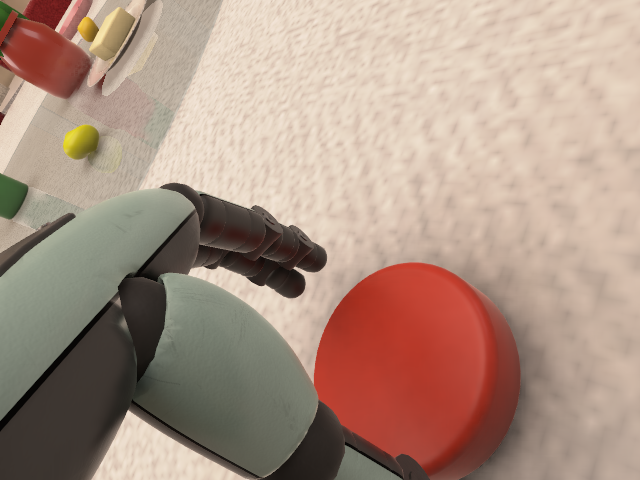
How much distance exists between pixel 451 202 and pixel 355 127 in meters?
0.08

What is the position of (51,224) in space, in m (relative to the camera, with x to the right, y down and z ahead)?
(-0.048, -0.003, 0.085)

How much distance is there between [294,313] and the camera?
0.22 metres

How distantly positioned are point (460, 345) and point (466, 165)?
8.0 cm

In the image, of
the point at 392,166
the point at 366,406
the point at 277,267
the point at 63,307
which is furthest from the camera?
the point at 392,166

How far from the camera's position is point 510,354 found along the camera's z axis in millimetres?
138

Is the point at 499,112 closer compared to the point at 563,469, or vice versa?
the point at 563,469

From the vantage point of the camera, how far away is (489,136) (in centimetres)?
18.5

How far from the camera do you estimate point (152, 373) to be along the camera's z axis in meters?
0.07

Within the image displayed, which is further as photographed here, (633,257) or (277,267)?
(277,267)

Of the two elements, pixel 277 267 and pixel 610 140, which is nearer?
pixel 610 140

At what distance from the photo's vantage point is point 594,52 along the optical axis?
0.17 m

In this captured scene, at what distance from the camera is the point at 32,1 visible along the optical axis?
2062 millimetres

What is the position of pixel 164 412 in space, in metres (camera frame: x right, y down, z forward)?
(-0.024, 0.027, 0.075)

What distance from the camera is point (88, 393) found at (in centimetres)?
6.0

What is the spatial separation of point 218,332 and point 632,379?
0.11 metres

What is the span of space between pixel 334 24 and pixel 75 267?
28.0 cm

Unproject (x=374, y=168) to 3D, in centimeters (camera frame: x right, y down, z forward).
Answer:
(2.6, -3.4, 22.4)

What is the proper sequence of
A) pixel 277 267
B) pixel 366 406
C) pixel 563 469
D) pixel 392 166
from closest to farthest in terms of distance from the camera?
1. pixel 563 469
2. pixel 366 406
3. pixel 277 267
4. pixel 392 166

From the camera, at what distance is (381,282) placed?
16.7 centimetres

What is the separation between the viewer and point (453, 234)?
0.18m

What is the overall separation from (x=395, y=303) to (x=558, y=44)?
11.7cm

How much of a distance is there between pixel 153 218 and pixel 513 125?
0.465 feet
